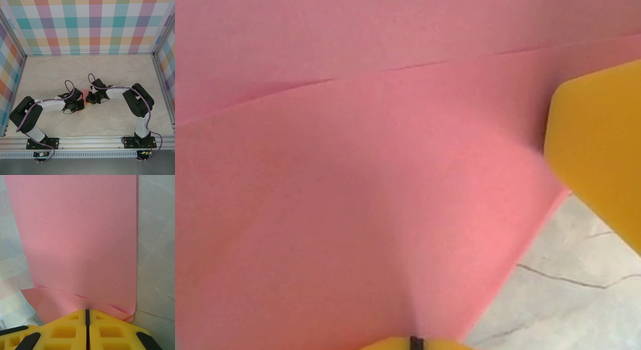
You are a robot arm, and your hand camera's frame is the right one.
Judging by depth only, is the point at 432,39 nearer to the viewer than the point at 590,219? Write 1 for yes and 0 for no.
1
Taking depth into account, what's the distance between the point at 283,78 and the point at 590,105, in centimetres?
4.6
what depth is the point at 410,345 at
(in centimetres)
8.7
Depth estimate for the point at 471,148, please. (in centimetres)
9.0
i need the depth for the point at 590,105
(in centimetres)
8.3
